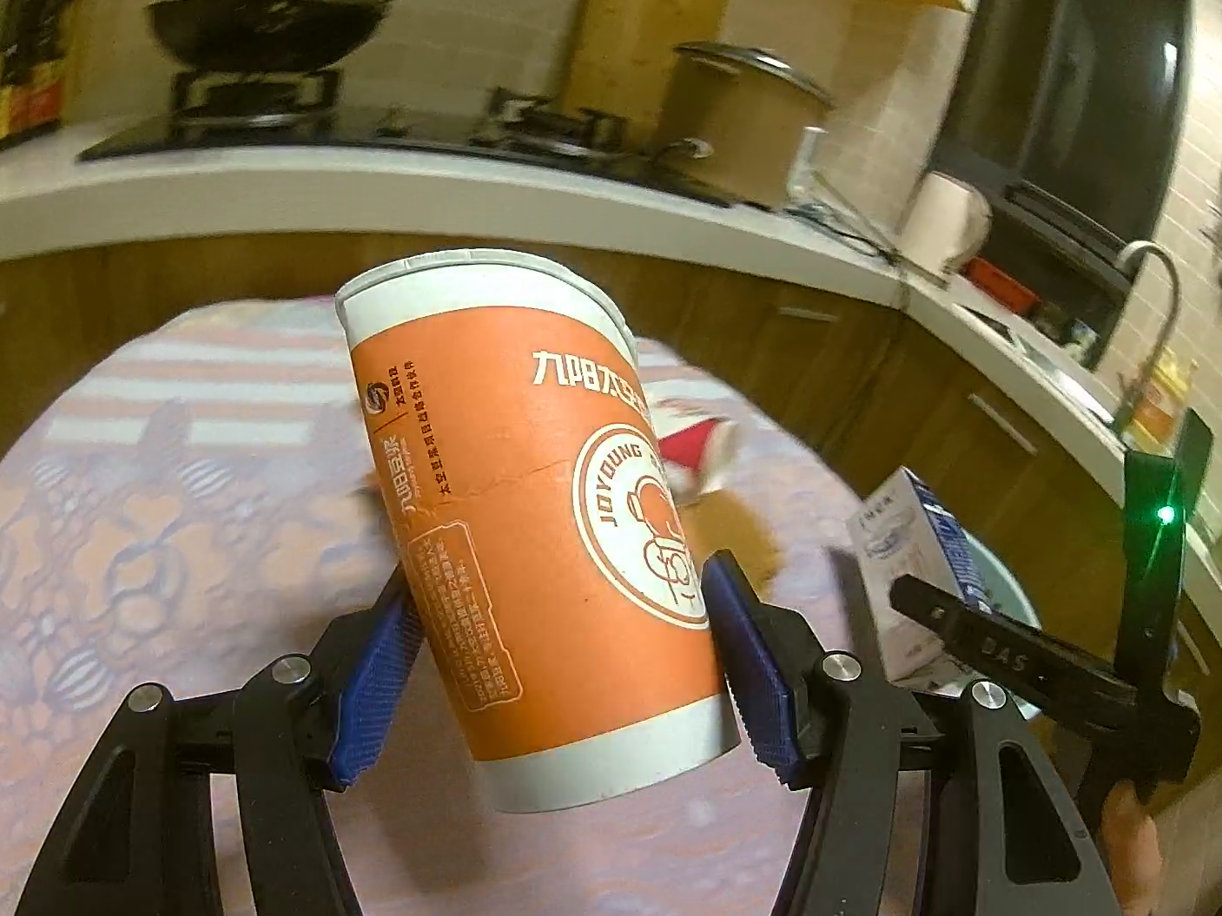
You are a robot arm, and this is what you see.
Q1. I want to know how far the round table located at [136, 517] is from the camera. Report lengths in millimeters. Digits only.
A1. 187

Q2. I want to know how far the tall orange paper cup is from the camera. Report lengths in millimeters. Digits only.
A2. 88

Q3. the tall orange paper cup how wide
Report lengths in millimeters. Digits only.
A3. 55

